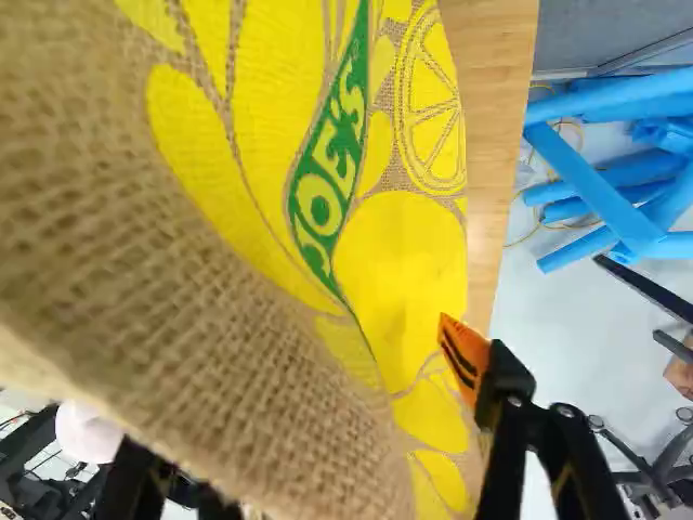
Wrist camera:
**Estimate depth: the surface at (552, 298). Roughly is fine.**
102 cm

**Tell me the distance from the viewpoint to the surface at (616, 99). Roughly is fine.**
60 cm

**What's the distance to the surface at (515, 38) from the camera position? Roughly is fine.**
21 cm

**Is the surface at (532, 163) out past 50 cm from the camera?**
yes

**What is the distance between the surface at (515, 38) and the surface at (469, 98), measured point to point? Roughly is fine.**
5 cm

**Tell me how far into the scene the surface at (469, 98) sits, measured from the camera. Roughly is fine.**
23 cm

